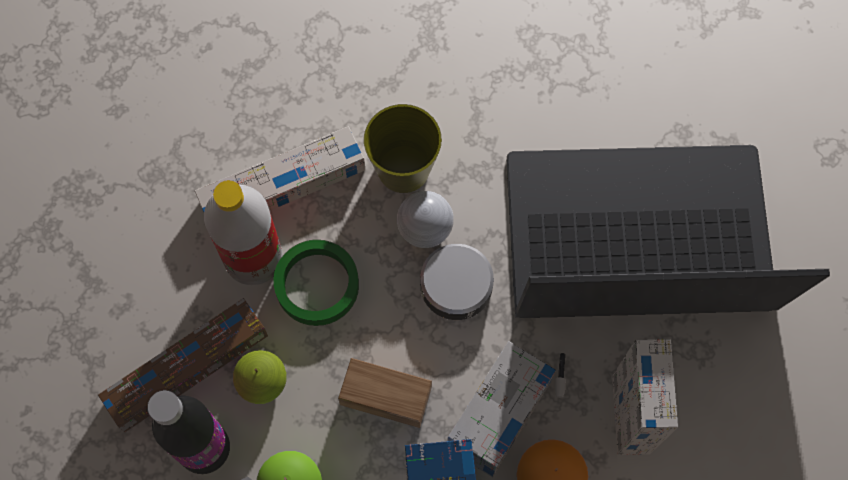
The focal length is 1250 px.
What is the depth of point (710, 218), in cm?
148.3
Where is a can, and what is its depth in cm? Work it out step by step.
Position in the image: (456, 281)
Edges: (457, 244), (457, 319)
Size in the image = 319 - 244 = 75 px
True size: about 8.8 cm
Depth = focal length * true size / size in the image = 1250 * 8.8 / 75 = 146.7 cm
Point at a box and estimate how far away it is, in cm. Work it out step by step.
Position in the image: (502, 406)
Edges: (475, 393), (524, 424)
Size in the image = sqrt((524 - 475)^2 + (424 - 393)^2) = 58 px
True size: about 6.2 cm
Depth = focal length * true size / size in the image = 1250 * 6.2 / 58 = 133.6 cm
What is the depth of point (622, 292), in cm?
132.0
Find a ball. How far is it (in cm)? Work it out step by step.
Position in the image: (425, 219)
Edges: (397, 219), (453, 219)
Size in the image = 453 - 397 = 56 px
True size: about 6.5 cm
Depth = focal length * true size / size in the image = 1250 * 6.5 / 56 = 145.1 cm
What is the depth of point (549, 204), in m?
1.490
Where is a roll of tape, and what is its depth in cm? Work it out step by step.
Position in the image: (305, 252)
Edges: (306, 241), (326, 324)
Size in the image = sqrt((326 - 306)^2 + (324 - 241)^2) = 85 px
True size: about 10.3 cm
Depth = focal length * true size / size in the image = 1250 * 10.3 / 85 = 151.5 cm
